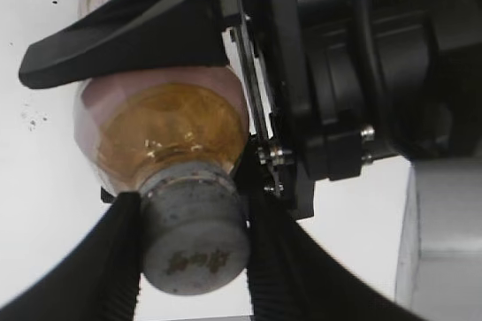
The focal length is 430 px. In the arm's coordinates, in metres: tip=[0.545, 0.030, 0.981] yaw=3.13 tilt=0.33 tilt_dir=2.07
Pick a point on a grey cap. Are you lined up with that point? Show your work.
Grey cap: at (191, 236)
Going straight down, the gripper lands at: (196, 227)
Offset right in the picture ≈ -0.003 m
Offset up in the picture ≈ 0.010 m, after correcting for the viewing angle (in raw pixels, the point is below the landing spot)
Picture right, in the arm's axes = (cos(yaw), sin(yaw)) = (cos(3.13), sin(3.13)) = (-1.000, 0.012)
Picture up, in the arm's axes = (-sin(yaw), cos(yaw)) = (-0.012, -1.000)
Move = offset right × picture right + offset up × picture up = -0.003 × (-1.000, 0.012) + 0.010 × (-0.012, -1.000) = (0.003, -0.010) m
New position = tip + move = (0.545, 0.030) + (0.003, -0.010) = (0.548, 0.020) m
Distance to move = √(0.003² + (-0.010)²) = 0.010 m
Lined up (within 0.02 m)? 0.010 < 0.02, so yes
